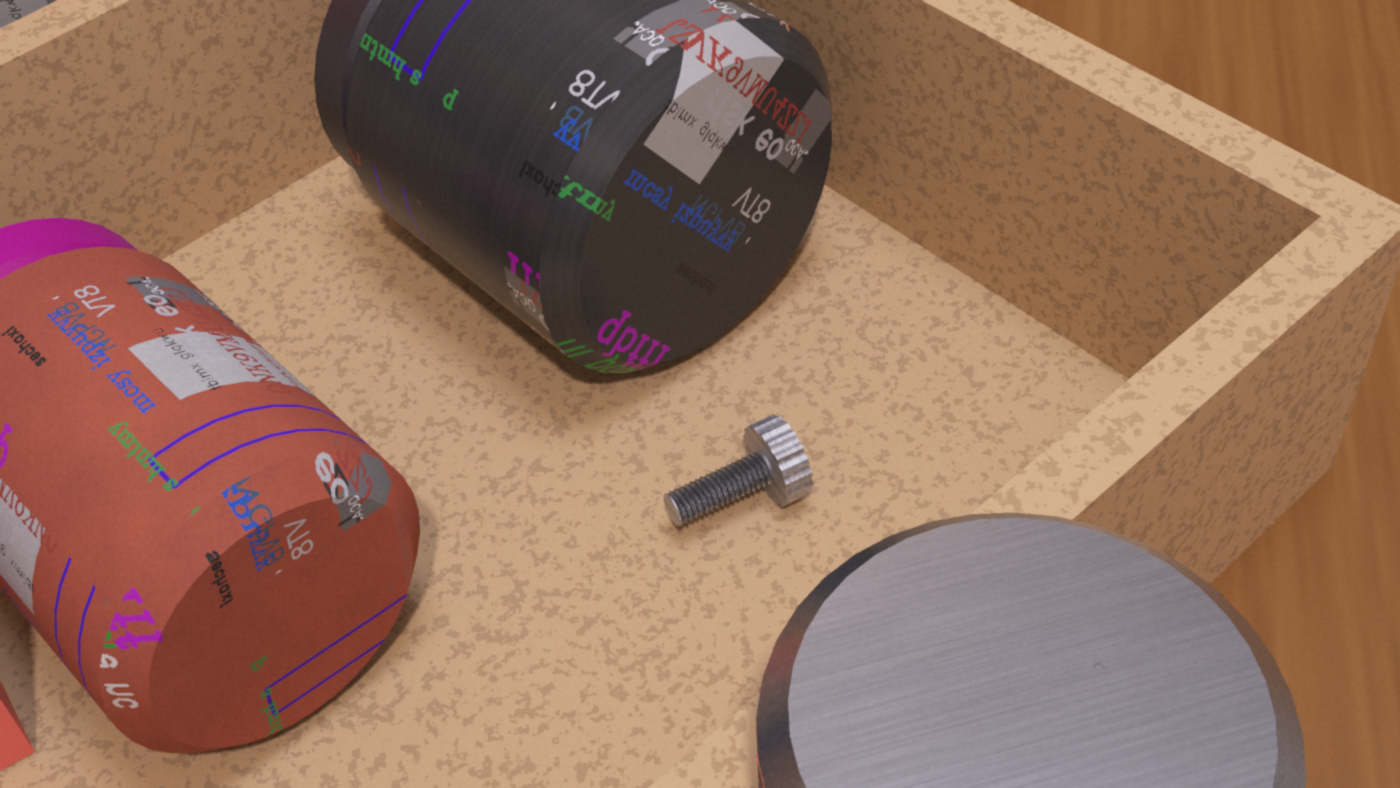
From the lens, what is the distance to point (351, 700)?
35.6cm

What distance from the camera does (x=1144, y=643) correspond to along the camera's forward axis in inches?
8.49

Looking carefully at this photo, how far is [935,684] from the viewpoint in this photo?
21.3 cm

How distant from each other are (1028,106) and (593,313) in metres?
0.104

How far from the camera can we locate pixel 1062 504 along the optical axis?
29.0cm

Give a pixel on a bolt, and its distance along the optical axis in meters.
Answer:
(759, 469), 0.376 meters

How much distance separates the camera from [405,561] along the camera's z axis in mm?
343

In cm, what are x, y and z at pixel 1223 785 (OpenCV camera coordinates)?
(6.1, 4.5, 20.2)

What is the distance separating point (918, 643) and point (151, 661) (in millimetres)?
153

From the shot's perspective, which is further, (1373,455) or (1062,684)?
(1373,455)

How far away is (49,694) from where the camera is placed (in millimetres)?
361

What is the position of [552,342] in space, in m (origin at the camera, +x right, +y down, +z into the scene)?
(-0.032, -0.011, 0.382)

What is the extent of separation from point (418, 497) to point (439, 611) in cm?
3.2

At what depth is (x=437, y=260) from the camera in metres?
0.442

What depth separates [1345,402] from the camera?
0.366 m

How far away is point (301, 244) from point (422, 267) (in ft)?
0.112

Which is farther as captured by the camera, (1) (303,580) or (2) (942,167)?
(2) (942,167)

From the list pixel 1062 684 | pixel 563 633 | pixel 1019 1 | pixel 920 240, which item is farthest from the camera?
pixel 1019 1
